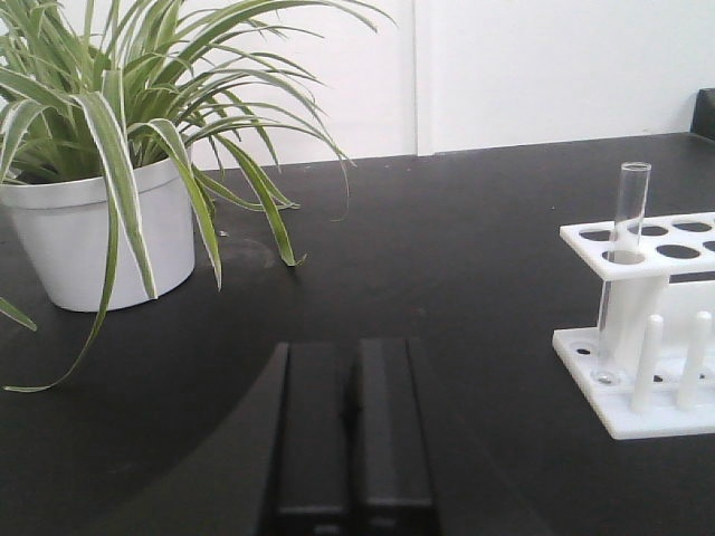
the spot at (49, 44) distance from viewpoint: 46.8 cm
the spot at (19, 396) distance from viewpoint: 39.9 cm
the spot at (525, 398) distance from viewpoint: 36.1 cm
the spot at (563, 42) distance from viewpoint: 84.1 cm
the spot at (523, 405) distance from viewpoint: 35.5 cm
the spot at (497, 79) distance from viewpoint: 86.1 cm
